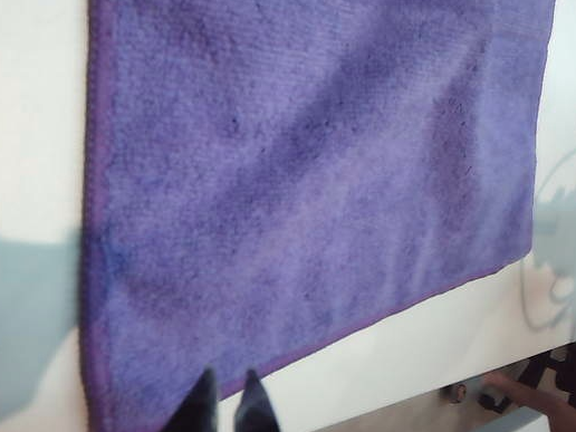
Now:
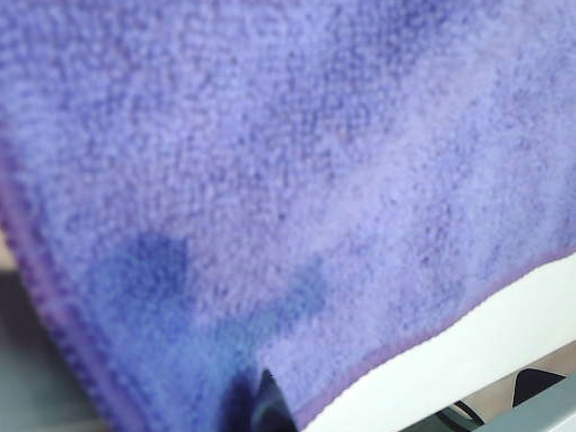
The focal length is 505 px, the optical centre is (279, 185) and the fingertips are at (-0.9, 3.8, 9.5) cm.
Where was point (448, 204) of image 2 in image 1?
[319, 260]
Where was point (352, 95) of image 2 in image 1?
[270, 189]
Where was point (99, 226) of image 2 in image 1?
[137, 240]
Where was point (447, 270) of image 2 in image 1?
[319, 304]
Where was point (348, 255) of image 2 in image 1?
[263, 283]
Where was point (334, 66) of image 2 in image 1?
[261, 175]
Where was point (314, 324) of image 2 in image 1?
[238, 326]
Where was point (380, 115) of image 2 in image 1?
[285, 200]
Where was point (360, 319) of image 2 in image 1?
[267, 331]
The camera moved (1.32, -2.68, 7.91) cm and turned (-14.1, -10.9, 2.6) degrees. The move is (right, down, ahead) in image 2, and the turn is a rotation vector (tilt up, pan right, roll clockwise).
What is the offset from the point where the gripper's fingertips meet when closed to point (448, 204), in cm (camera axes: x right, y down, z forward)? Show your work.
Same point in image 1: (319, 260)
Lens distortion: small
With the camera's turn undone = (319, 260) rotated by (14.1, 10.9, -2.6) degrees = (419, 131)
Parallax in y = 131 − 204 = -73 px
Pixels from centre = 131 − 185 = -54 px
Depth = (focal length × move down − pixels from centre × move ahead) ÷ parallax = (505 × (-2.68) − (-54) × 7.91) ÷ (-73) = (-1353.4 − (-427.14)) ÷ (-73) = -926.26 ÷ (-73) = 12.7 cm
Right of the camera = (x − centre x) × depth ÷ focal length = (448 − 279) × 12.7 ÷ 505 = 4.3 cm
Down from the camera = (y − centre y) × depth ÷ focal length = (204 − 185) × 12.7 ÷ 505 = 0.5 cm
From the fingertips = (right, down, depth) − fingertips = (4.3, 0.5, 12.7) − (-0.9, 3.8, 9.5) = (5.2, -3.3, 3.2) cm
Would closing now pinch that exact spot? no
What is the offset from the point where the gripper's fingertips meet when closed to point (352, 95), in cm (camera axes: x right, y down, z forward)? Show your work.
Same point in image 1: (270, 189)
Lens distortion: small
With the camera's turn undone = (270, 189) rotated by (14.1, 10.9, -2.6) degrees = (366, 59)
Parallax in y = 59 − 95 = -36 px
Pixels from centre = 59 − 185 = -126 px
Depth = (focal length × move down − pixels from centre × move ahead) ÷ parallax = (505 × (-2.68) − (-126) × 7.91) ÷ (-36) = (-1353.4 − (-996.66)) ÷ (-36) = -356.74 ÷ (-36) = 9.9 cm
Right of the camera = (x − centre x) × depth ÷ focal length = (352 − 279) × 9.9 ÷ 505 = 1.4 cm
Down from the camera = (y − centre y) × depth ÷ focal length = (95 − 185) × 9.9 ÷ 505 = -1.8 cm
From the fingertips = (right, down, depth) − fingertips = (1.4, -1.8, 9.9) − (-0.9, 3.8, 9.5) = (2.3, -5.6, 0.4) cm
Would closing now pinch that exact spot? no
